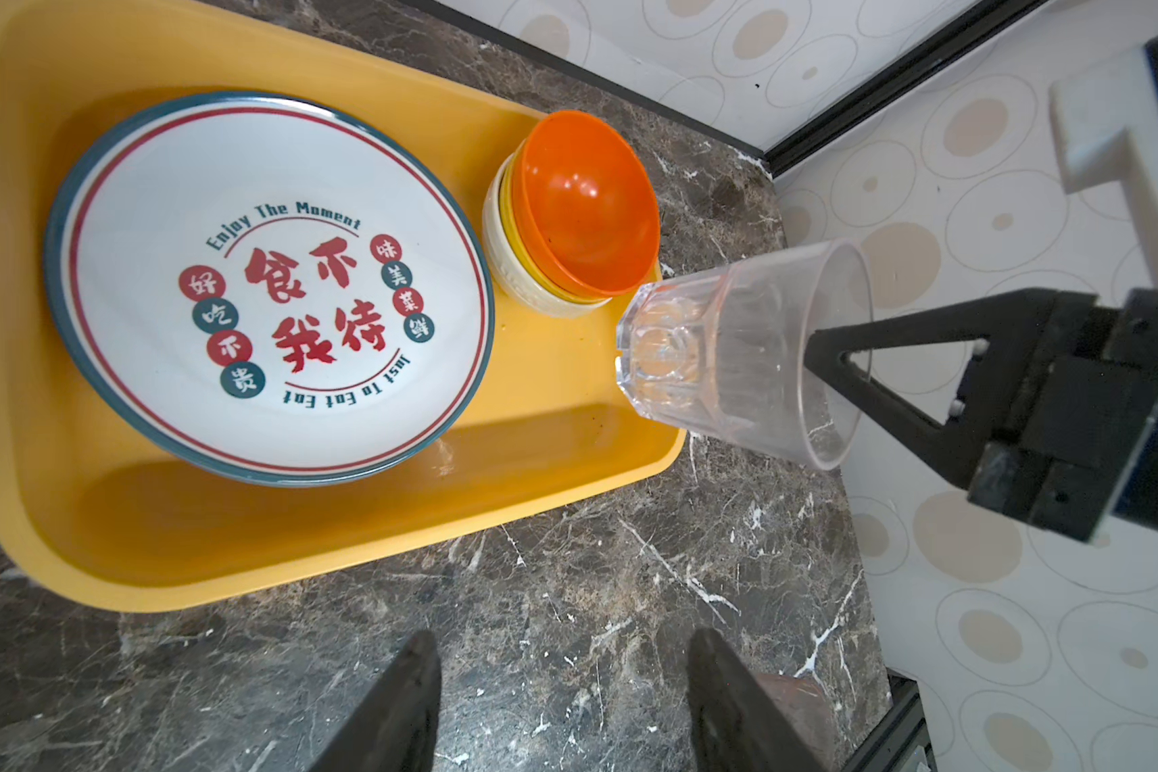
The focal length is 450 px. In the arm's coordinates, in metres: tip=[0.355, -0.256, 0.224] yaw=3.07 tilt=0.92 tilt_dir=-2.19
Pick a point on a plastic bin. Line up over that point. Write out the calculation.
Plastic bin: pixel (131, 549)
Where the gripper would land: (349, 586)
Gap right in the picture ≈ -0.095 m
Gap up in the picture ≈ 0.021 m
Picture right, in the arm's axes = (cos(yaw), sin(yaw)) = (cos(3.07), sin(3.07)) = (-0.997, 0.072)
Picture up, in the arm's axes = (-sin(yaw), cos(yaw)) = (-0.072, -0.997)
Move = gap right · picture right + gap up · picture up = -0.095 · (-0.997, 0.072) + 0.021 · (-0.072, -0.997) = (0.093, -0.028) m
Target = tip + move = (0.355, -0.256) + (0.093, -0.028) = (0.448, -0.284) m
Length of the move = √(0.093² + (-0.028)²) = 0.097 m
Lined up already (within 0.02 m)? 0.097 ≥ 0.02, so no
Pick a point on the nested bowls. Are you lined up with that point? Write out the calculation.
Nested bowls: pixel (581, 204)
Where the gripper would land: (349, 586)
Gap right in the picture ≈ 0.109 m
Gap up in the picture ≈ 0.238 m
Picture right, in the arm's axes = (cos(yaw), sin(yaw)) = (cos(3.07), sin(3.07)) = (-0.997, 0.072)
Picture up, in the arm's axes = (-sin(yaw), cos(yaw)) = (-0.072, -0.997)
Move = gap right · picture right + gap up · picture up = 0.109 · (-0.997, 0.072) + 0.238 · (-0.072, -0.997) = (-0.126, -0.229) m
Target = tip + move = (0.355, -0.256) + (-0.126, -0.229) = (0.229, -0.485) m
Length of the move = √((-0.126)² + (-0.229)²) = 0.261 m
Lined up (within 0.02 m)? 0.261 ≥ 0.02, so no
